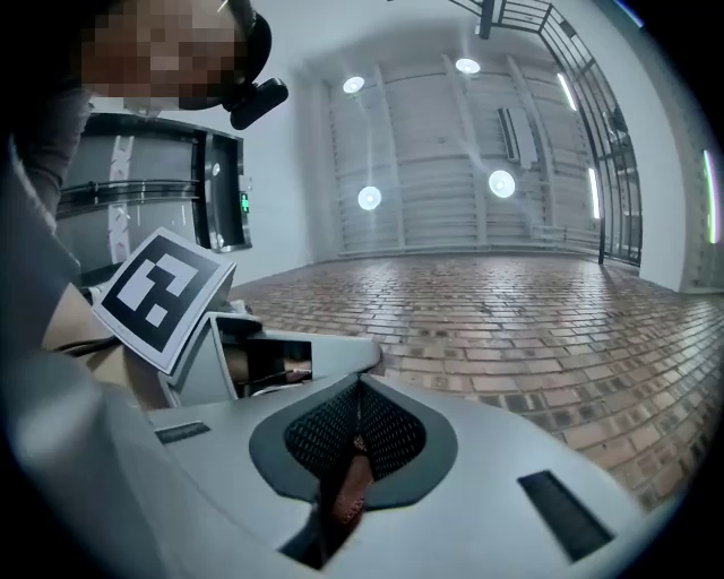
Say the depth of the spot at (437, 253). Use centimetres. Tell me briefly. Roughly 333 cm.
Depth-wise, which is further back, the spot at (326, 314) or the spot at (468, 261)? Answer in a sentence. I think the spot at (468, 261).
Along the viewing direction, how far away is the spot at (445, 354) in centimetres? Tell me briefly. Close to 48 cm.
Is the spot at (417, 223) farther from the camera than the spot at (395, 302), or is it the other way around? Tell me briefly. the spot at (417, 223)
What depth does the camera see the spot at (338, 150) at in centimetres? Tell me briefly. 400 cm, roughly.
